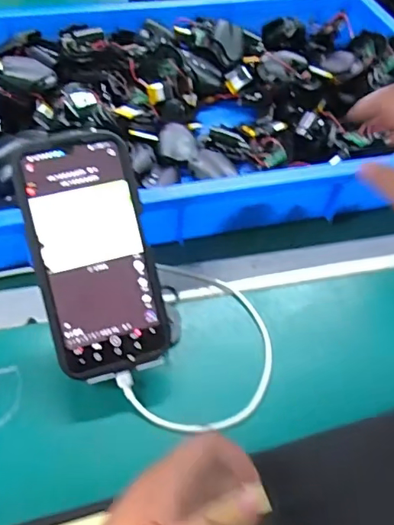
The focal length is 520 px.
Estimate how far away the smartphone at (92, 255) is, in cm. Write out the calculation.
Edge pixels: (62, 133), (119, 372)
Physical size across the line of sight ≈ 18.1 cm
Apparent size = sqrt((119 - 62)^2 + (372 - 133)^2) = 246 px
Depth = focal length * physical size / apparent size = 520 * 18.1 / 246 = 38.3 cm
